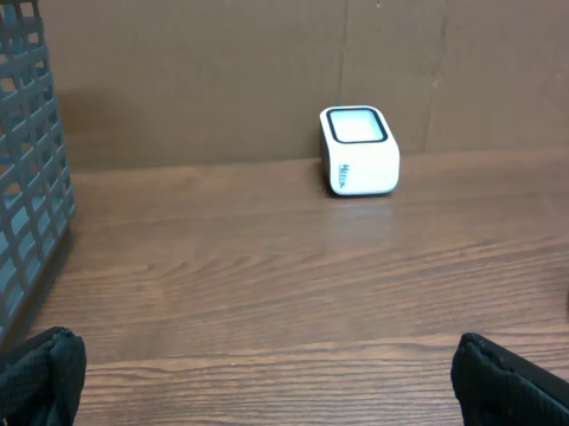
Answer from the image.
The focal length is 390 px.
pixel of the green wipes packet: No green wipes packet in view
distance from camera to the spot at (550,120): 643 millimetres
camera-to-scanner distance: 489 millimetres
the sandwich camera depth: No sandwich in view
